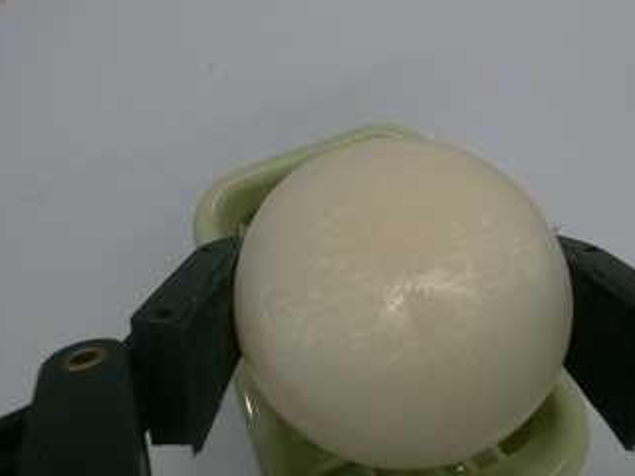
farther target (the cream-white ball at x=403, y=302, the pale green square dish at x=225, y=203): the pale green square dish
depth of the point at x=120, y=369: 6.3cm
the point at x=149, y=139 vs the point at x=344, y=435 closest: the point at x=344, y=435
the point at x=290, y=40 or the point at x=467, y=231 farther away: the point at x=290, y=40
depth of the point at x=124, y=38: 22.4cm
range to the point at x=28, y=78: 21.6cm
